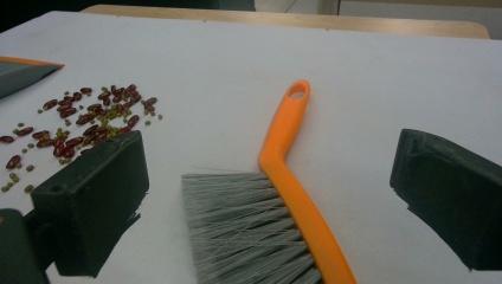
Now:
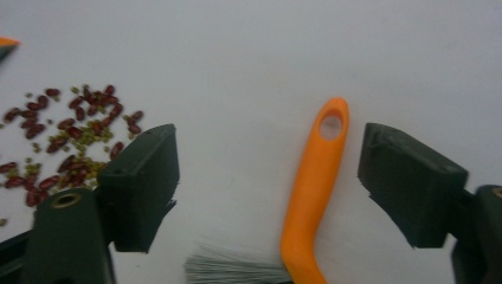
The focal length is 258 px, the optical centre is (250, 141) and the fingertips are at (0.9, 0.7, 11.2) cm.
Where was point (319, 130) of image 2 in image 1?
[289, 96]
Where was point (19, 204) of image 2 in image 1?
[46, 156]
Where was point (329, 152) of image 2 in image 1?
[296, 103]
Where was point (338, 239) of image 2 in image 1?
[305, 160]
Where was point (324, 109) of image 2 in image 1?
[293, 84]
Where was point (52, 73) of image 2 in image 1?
[87, 80]
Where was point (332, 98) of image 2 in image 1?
[298, 79]
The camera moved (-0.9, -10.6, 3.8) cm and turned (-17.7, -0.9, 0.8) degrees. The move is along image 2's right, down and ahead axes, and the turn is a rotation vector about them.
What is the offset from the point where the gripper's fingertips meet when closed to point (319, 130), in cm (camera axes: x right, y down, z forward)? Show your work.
Match in image 1: (289, 96)
Lens distortion: small
Without the rotation = (289, 96) rotated by (17.7, 0.9, -0.8) degrees = (296, 5)
Parallax in y = 5 - 130 = -125 px
Pixels from centre = 5 - 141 = -136 px
Depth = (focal length · move down - pixels from centre · move ahead) / parallax = (258 · (-10.6) - (-136) · 3.8) / (-125) = (-2734.8 - (-516.8)) / (-125) = -2218 / (-125) = 17.7 cm
Right of the camera = (x - centre x) · depth / focal length = (319 - 250) · 17.7 / 258 = 4.7 cm
Down from the camera = (y - centre y) · depth / focal length = (130 - 141) · 17.7 / 258 = -0.8 cm
Offset = (right, down, depth) - fingertips = (4.7, -0.8, 17.7) - (0.9, 0.7, 11.2) = (3.8, -1.5, 6.5) cm
Between the fingers? no
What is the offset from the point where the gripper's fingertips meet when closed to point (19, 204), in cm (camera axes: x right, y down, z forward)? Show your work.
Match in image 1: (46, 156)
Lens distortion: small
Without the rotation = (46, 156) rotated by (17.7, 0.9, -0.8) degrees = (46, 78)
Parallax in y = 78 - 204 = -126 px
Pixels from centre = 78 - 141 = -63 px
Depth = (focal length · move down - pixels from centre · move ahead) / parallax = (258 · (-10.6) - (-63) · 3.8) / (-126) = (-2734.8 - (-239.4)) / (-126) = -2495.4 / (-126) = 19.8 cm
Right of the camera ≈ -17.9 cm
Down from the camera ≈ 4.8 cm
Offset = (right, down, depth) - fingertips = (-17.9, 4.8, 19.8) - (0.9, 0.7, 11.2) = (-18.8, 4.1, 8.6) cm
Between the fingers? no
